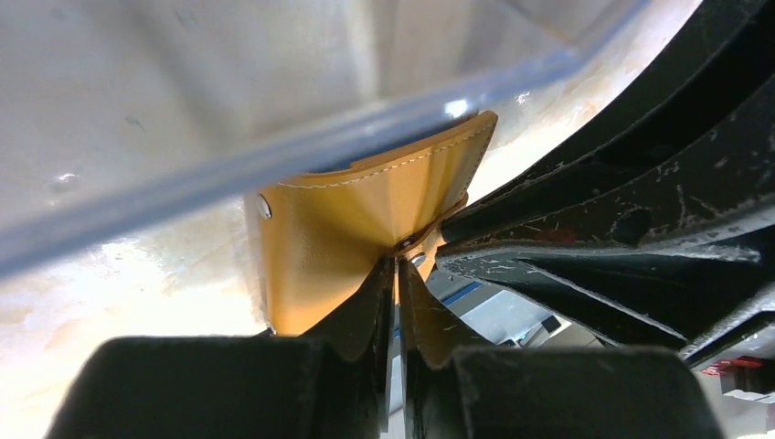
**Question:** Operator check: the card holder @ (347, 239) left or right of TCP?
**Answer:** left

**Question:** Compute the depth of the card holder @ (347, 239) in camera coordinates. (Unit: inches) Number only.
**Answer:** 4.9

